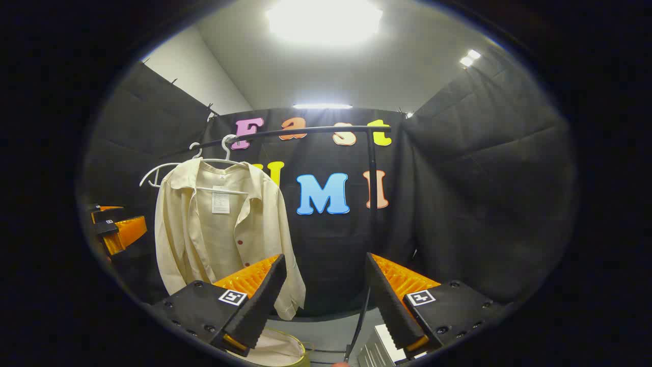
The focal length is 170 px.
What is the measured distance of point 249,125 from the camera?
3.808 feet

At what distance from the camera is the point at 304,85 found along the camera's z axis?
1.98 metres

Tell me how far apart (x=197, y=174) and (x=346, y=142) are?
3.351 ft

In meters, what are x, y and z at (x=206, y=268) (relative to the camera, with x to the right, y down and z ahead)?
(-0.328, 0.249, 0.297)

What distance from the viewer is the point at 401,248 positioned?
968 millimetres

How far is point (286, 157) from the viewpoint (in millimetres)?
1130

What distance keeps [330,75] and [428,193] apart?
209.4 cm

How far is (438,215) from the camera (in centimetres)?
77.0

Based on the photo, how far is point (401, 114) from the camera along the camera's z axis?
1.24m

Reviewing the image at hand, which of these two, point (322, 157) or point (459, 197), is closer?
point (459, 197)

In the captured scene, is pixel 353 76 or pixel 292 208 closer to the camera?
pixel 292 208

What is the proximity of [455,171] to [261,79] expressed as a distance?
260.1 cm

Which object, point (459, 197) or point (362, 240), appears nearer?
point (459, 197)

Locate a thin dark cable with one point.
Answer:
(361, 318)

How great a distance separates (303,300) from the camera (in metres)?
0.53

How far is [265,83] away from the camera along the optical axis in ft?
6.06

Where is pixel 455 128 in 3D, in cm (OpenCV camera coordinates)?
(68.9, -35.7, 62.0)

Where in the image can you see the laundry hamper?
(293,351)

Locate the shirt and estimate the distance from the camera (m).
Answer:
(219, 229), 0.382 m

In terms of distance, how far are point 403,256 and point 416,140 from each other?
0.95m
